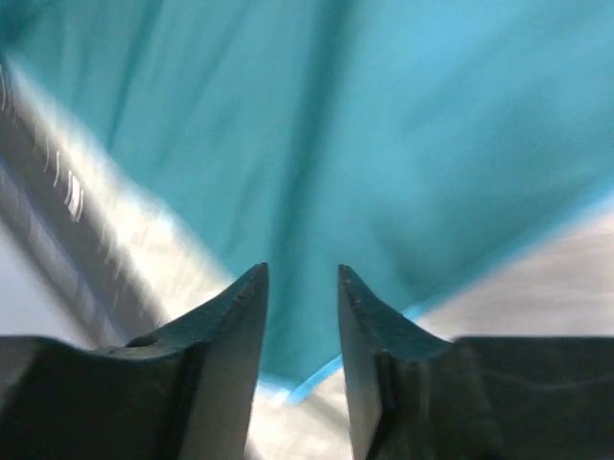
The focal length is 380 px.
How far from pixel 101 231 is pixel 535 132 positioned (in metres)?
0.301

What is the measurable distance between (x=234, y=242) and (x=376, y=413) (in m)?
0.200

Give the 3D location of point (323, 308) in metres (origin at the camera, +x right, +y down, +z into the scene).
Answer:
(0.006, 0.052, 0.243)

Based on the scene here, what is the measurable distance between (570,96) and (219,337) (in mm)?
162

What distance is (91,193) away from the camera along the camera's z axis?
0.929 feet

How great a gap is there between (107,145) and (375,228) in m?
0.192

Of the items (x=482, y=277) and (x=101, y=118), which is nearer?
(x=482, y=277)

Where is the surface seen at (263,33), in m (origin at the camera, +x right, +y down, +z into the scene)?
(-0.026, -0.098, 0.187)

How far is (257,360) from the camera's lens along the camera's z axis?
127 millimetres

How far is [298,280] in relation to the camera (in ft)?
0.791

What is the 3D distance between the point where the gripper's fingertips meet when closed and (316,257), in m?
0.080

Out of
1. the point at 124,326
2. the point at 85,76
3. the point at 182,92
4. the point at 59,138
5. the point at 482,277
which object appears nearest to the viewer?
the point at 482,277

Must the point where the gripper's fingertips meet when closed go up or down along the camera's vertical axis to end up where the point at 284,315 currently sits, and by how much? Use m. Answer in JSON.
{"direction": "down", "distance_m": 0.042}

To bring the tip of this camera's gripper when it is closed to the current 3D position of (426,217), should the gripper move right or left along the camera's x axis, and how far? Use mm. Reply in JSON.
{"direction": "right", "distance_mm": 63}

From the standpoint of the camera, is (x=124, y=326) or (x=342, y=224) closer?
(x=342, y=224)

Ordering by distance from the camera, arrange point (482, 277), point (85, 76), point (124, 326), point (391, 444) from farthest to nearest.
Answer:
point (124, 326), point (85, 76), point (482, 277), point (391, 444)

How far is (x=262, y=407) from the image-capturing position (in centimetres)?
31.0

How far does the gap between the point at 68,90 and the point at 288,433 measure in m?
0.306

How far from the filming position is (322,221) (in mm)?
217

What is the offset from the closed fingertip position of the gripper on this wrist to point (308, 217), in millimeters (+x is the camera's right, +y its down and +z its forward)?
(2, -25, 71)

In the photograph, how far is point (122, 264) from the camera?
30.3cm

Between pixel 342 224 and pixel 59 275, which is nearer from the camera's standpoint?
pixel 342 224

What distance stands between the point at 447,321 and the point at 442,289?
0.069 feet

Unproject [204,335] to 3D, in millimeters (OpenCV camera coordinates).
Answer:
(-23, 23, 79)

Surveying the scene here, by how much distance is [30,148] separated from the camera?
0.947 ft

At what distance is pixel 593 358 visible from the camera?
32 millimetres

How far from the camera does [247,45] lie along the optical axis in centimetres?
19.3
